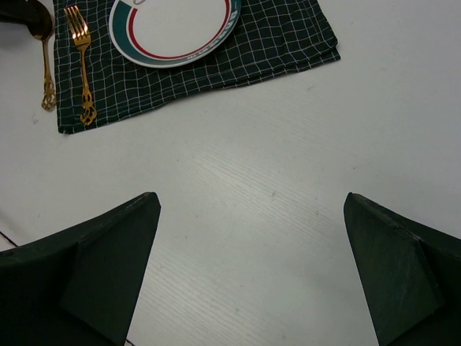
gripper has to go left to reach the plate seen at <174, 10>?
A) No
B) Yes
B) Yes
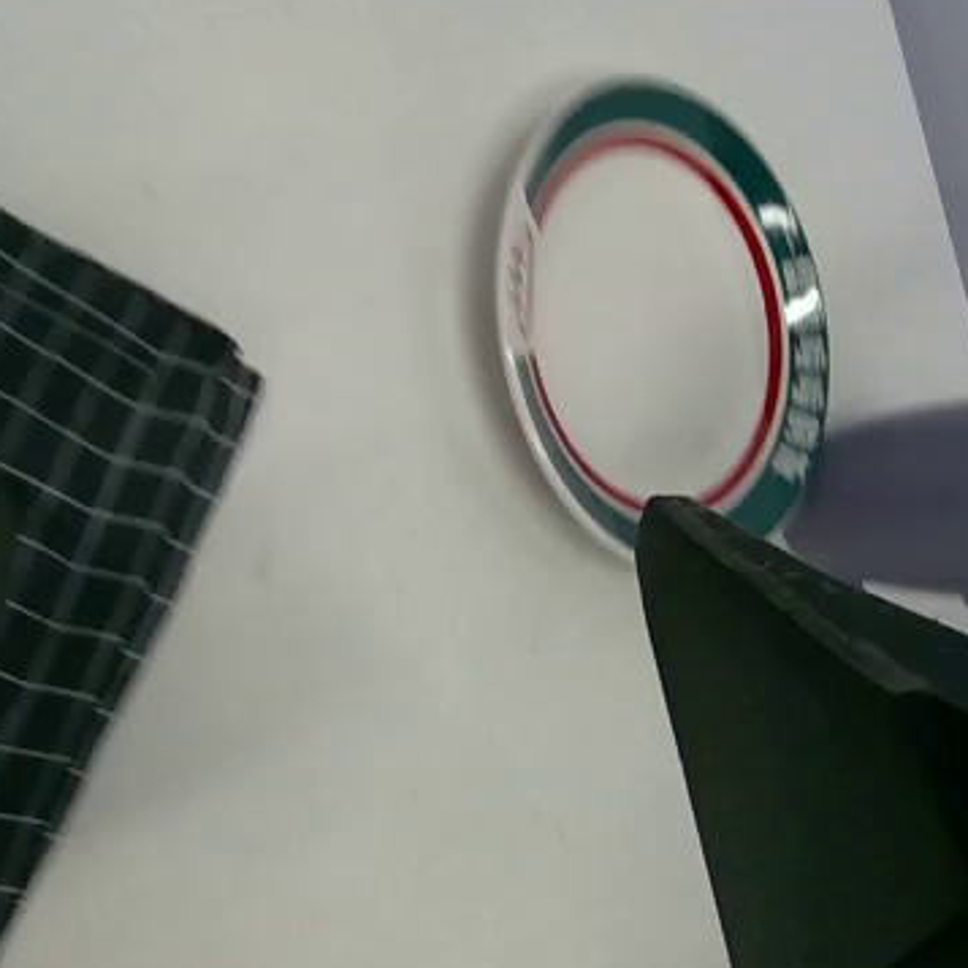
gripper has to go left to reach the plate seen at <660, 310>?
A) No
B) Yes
A) No
